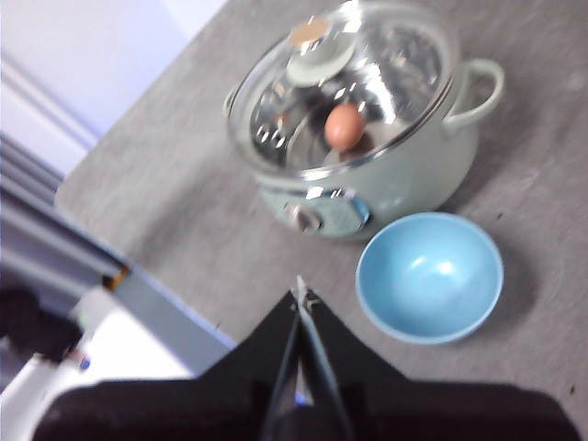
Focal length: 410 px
**In m, what are the coordinates of the brown egg in a camera-aligned frame (x forward, y right, z up) whose origin is the gripper's fingertip point?**
(0.317, 0.047, 0.127)

**Where does the lid lie, in m, relative to the point between the gripper's closed fingertips? Use camera axes x forward, y right, z up.**
(0.317, 0.088, 0.200)

